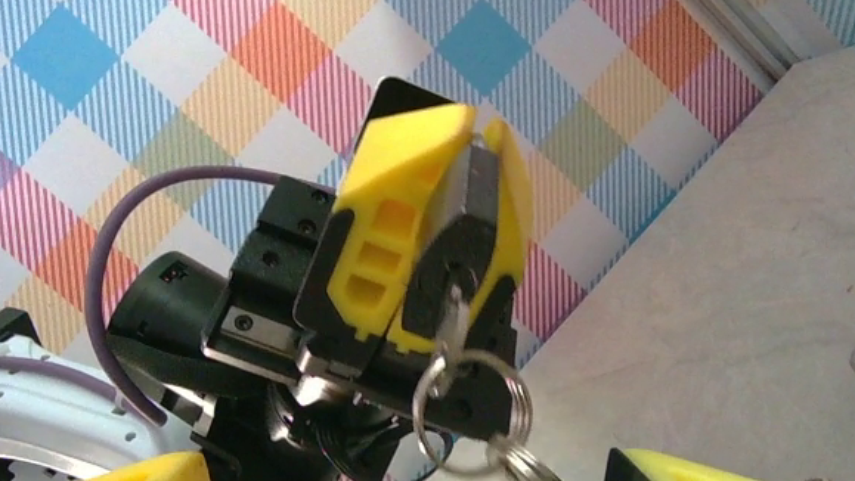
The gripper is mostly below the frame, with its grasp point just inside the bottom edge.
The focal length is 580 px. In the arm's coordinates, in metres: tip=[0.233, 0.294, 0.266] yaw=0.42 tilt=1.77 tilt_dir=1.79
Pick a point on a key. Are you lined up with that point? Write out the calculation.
Key: pixel (452, 307)
Where the gripper would land if lowered vertically: below the picture
Gap right in the picture ≈ 0.022 m
Gap up in the picture ≈ 0.025 m
Picture right, in the arm's axes = (cos(yaw), sin(yaw)) = (cos(0.42), sin(0.42)) = (0.913, 0.408)
Picture up, in the arm's axes = (-sin(yaw), cos(yaw)) = (-0.408, 0.913)
Move = gap right × picture right + gap up × picture up = 0.022 × (0.913, 0.408) + 0.025 × (-0.408, 0.913) = (0.010, 0.032) m
New position = tip + move = (0.233, 0.294) + (0.010, 0.032) = (0.243, 0.326) m
Distance to move = √(0.010² + 0.032²) = 0.034 m
Lined up (within 0.02 m)? 0.034 ≥ 0.02, so no
